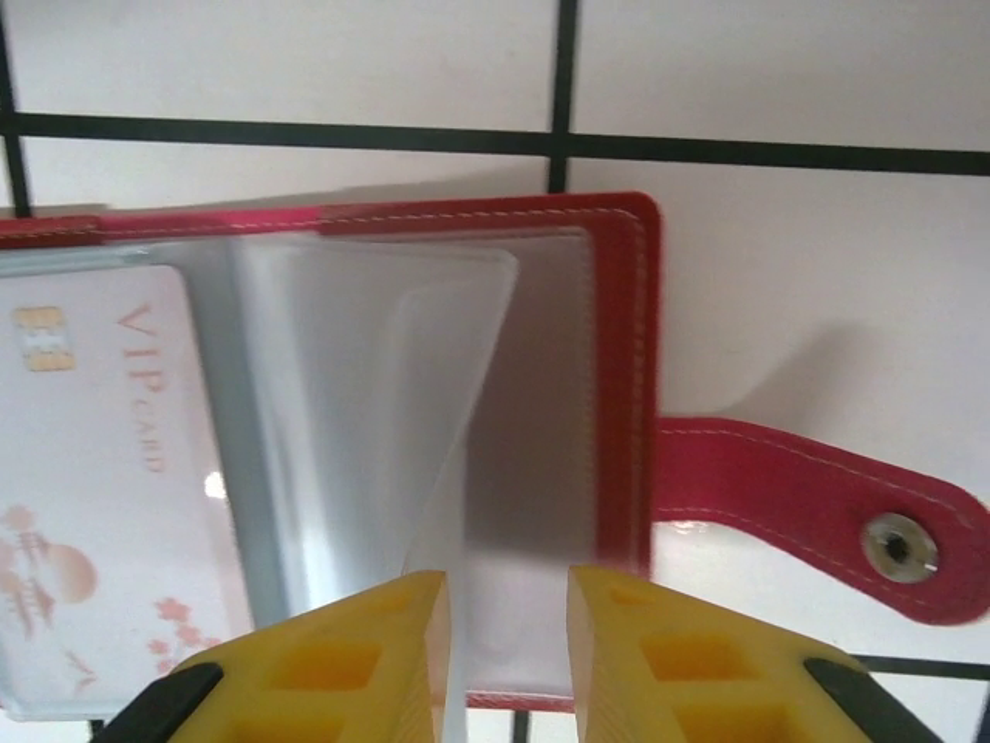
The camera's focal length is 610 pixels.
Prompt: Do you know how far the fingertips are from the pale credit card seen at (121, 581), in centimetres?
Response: 7.9 centimetres, roughly.

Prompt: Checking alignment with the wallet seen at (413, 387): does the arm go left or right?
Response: The wallet seen at (413, 387)? left.

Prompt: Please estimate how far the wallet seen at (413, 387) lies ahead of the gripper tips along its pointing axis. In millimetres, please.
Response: That'd be 32 millimetres.

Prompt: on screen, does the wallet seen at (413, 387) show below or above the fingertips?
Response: In the image, the wallet seen at (413, 387) is above the fingertips.

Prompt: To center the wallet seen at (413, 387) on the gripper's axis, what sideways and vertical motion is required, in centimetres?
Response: You'd move 1.7 centimetres left and 2.0 centimetres up.

